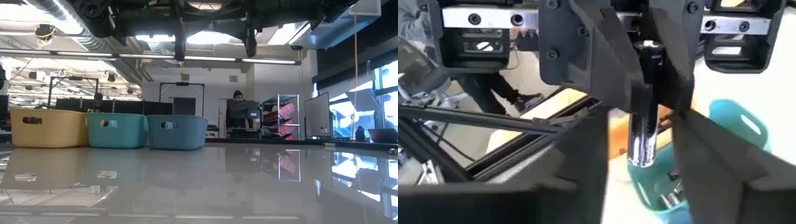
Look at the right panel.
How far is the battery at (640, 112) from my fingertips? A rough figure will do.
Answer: 4 millimeters
